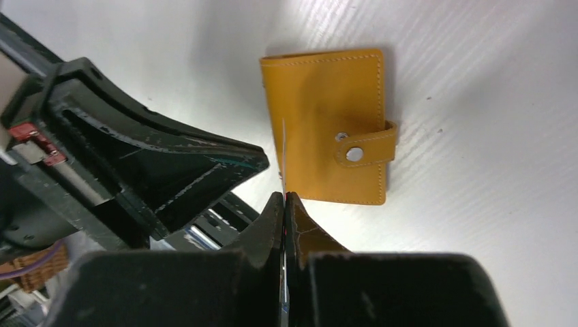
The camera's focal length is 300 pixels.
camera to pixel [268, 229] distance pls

In this image, the depth of pixel [268, 229] is roughly 4 in.

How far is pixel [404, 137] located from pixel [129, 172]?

The estimated distance from pixel [129, 172] to pixel [404, 137] is 6 in.

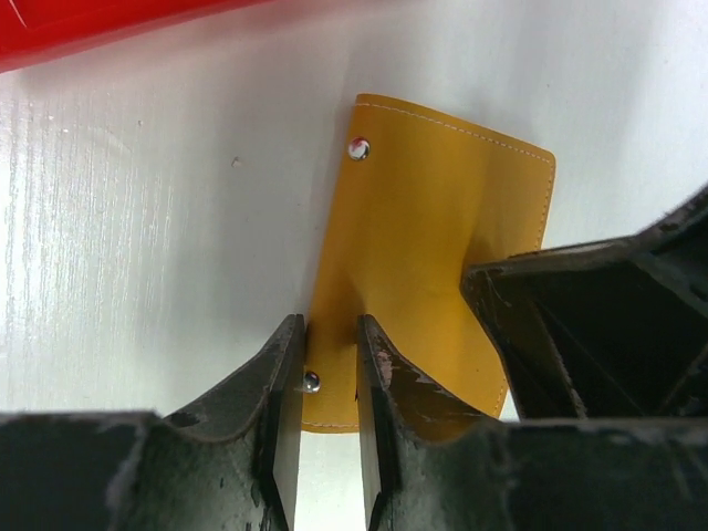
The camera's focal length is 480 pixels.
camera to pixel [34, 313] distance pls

In this image, the depth of pixel [34, 313] is roughly 5 in.

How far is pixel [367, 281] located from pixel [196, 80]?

The estimated distance from pixel [196, 80] to pixel [367, 281] is 3 in.

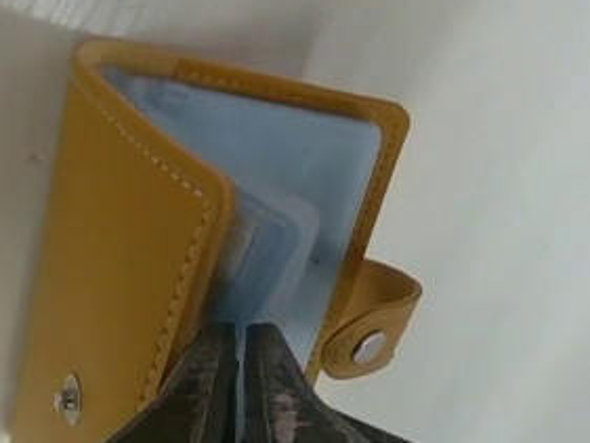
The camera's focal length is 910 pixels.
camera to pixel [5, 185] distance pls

In this image, the depth of pixel [5, 185] is roughly 7 in.

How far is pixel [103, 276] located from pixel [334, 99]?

The estimated distance from pixel [334, 99] to pixel [103, 276] is 3 in.

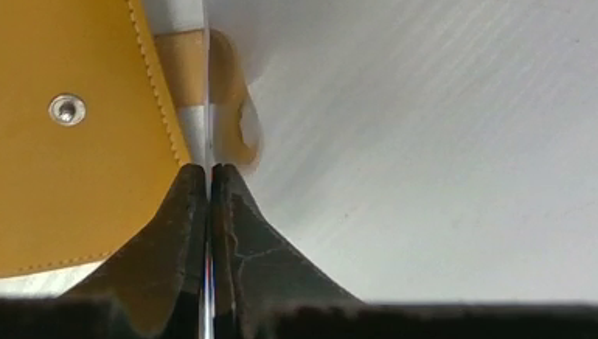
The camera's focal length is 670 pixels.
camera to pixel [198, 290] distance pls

In this image, the depth of pixel [198, 290] is roughly 3 in.

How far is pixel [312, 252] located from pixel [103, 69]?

The estimated distance from pixel [103, 69] to pixel [312, 252] is 4 in.

